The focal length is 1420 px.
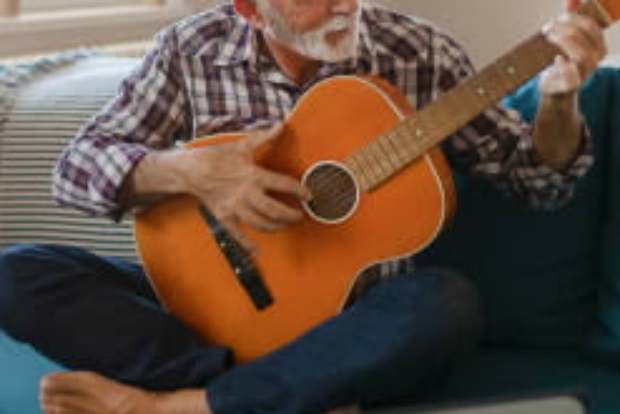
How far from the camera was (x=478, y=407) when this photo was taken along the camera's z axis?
127cm

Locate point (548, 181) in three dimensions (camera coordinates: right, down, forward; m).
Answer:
(0.34, -0.04, 2.05)

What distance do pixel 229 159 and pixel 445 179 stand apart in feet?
0.98

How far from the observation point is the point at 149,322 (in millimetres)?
1986

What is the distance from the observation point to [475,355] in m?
2.17

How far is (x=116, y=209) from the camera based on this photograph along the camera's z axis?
2.08m

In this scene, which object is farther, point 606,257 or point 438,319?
point 606,257

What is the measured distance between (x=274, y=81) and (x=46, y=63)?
782mm

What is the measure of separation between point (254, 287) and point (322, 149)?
21cm

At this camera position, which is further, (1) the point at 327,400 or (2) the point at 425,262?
(2) the point at 425,262

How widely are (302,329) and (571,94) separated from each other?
484mm

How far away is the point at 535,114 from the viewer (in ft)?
7.08

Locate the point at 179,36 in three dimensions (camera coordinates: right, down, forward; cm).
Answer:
(-20, -26, 218)

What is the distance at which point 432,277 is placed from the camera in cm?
189

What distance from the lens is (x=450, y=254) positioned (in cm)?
222

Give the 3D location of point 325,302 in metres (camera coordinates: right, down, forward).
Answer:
(0.02, 0.13, 1.93)

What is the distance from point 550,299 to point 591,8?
1.61ft

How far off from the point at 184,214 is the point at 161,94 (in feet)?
0.79

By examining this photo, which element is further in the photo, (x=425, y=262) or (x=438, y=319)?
(x=425, y=262)

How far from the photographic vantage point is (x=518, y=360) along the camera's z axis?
214cm

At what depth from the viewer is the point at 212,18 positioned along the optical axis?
220 cm
